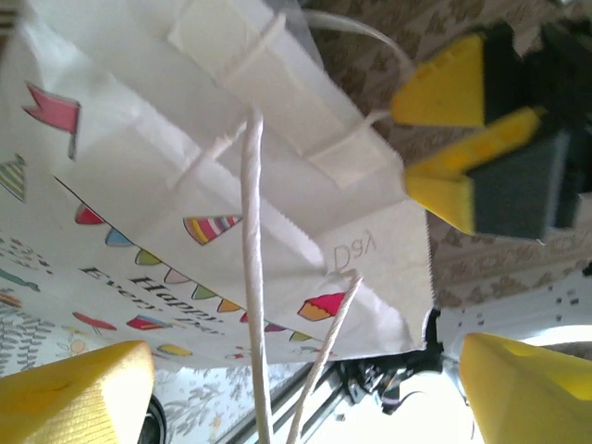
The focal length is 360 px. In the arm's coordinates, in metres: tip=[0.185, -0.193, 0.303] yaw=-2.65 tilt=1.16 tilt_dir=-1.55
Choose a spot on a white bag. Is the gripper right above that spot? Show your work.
White bag: pixel (120, 233)
Spot straight below the gripper: (32, 400)
Offset right in the image ≈ -0.029 m (as if seen from straight overhead; perspective puts the point's pixel right of the landing spot)
Offset up in the image ≈ 0.053 m
Image right, in the arm's axes = (cos(yaw), sin(yaw)) = (cos(-2.65), sin(-2.65)) = (-0.882, -0.472)
Image up, in the arm's axes = (-sin(yaw), cos(yaw)) = (0.472, -0.882)
Move = offset right × image right + offset up × image up = -0.029 × (-0.882, -0.472) + 0.053 × (0.472, -0.882) = (0.051, -0.033) m
Target = tip + move = (0.185, -0.193) + (0.051, -0.033) = (0.236, -0.226) m
Length of the move = √(0.051² + (-0.033)²) = 0.061 m
Lined up (within 0.02 m)? 0.061 ≥ 0.02, so no
